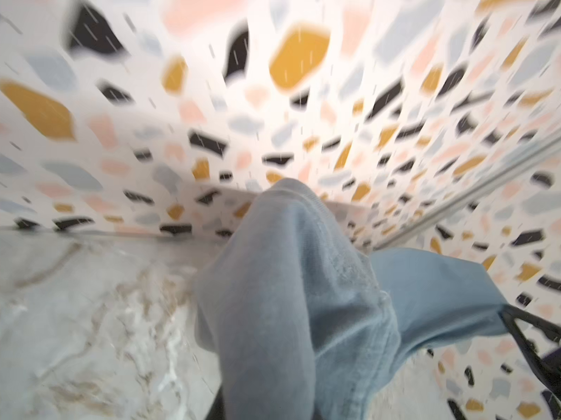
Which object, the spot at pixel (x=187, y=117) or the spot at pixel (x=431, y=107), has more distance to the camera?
the spot at pixel (x=431, y=107)

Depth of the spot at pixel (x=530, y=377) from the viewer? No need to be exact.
54 cm

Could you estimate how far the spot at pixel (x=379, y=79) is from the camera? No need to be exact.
31 cm

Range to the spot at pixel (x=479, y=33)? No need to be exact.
31 cm

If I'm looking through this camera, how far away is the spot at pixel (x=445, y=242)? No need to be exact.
69 cm

